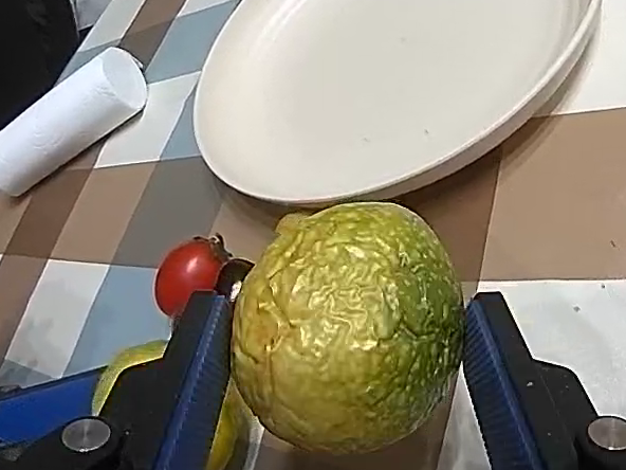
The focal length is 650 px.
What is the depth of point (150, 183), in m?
0.339
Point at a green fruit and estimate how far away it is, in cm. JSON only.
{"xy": [347, 317], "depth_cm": 10.0}
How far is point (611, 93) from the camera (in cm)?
21.7
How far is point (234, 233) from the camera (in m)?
0.279
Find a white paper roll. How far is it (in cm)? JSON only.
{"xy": [106, 92], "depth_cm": 36.6}
